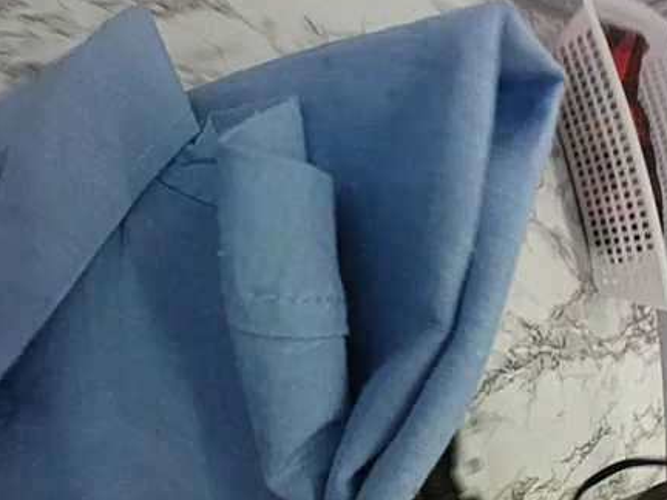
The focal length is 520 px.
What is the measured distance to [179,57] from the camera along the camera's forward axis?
1.035 feet

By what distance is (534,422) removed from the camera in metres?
0.44

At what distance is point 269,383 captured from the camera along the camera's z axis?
0.283ft

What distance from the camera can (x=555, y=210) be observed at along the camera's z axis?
1.625 ft

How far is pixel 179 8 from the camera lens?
0.32 metres

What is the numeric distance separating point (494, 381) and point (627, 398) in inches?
9.95

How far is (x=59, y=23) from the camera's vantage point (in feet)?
0.91

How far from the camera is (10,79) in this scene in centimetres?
25.7

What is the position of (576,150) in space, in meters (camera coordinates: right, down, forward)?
(0.253, -0.105, 0.497)

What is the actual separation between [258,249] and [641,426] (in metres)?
0.65

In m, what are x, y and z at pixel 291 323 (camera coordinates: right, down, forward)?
(-0.007, 0.012, 0.087)

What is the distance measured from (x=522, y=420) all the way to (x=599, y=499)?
191mm

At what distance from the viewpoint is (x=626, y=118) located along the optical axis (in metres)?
0.41

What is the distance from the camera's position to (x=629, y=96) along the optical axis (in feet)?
1.88

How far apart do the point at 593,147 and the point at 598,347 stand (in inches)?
8.41

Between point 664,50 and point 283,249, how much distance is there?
700mm

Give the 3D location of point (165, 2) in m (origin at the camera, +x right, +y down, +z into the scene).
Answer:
(-0.113, -0.169, 0.315)

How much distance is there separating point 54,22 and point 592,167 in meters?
0.48
